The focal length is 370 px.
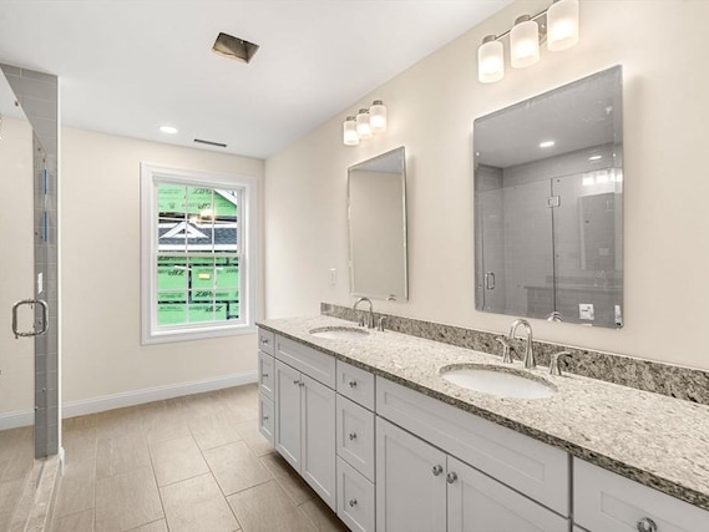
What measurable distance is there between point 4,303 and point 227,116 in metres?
1.93

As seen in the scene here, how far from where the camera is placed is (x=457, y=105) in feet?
6.18

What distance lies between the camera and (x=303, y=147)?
3.34 m

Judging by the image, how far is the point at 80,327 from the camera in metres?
3.15

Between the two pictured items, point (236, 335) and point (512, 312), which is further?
point (236, 335)

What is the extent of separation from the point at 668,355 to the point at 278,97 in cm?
254

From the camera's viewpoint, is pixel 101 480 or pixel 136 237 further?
pixel 136 237

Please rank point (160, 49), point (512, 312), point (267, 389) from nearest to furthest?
point (512, 312)
point (160, 49)
point (267, 389)

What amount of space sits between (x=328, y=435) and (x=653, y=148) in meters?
1.78

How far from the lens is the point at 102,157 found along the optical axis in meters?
3.22

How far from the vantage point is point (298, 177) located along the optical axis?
11.3ft

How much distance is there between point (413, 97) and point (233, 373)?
10.4 ft

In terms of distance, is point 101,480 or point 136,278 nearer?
point 101,480

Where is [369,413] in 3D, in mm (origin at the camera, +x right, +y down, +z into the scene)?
(63, 625, 1556)

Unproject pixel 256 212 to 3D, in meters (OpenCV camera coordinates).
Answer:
(-1.08, -0.59, 4.02)

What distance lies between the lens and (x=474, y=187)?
70.2 inches

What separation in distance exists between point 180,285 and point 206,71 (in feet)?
7.23

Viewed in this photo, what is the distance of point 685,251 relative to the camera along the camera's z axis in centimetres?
115

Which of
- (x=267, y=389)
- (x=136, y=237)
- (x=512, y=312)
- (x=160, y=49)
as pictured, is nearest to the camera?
(x=512, y=312)

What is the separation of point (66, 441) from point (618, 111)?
3.82 metres

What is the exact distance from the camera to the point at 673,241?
1.18 meters

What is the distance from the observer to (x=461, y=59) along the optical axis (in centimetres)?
186

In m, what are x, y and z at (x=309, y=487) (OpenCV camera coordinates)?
(-0.26, 1.30, 2.14)
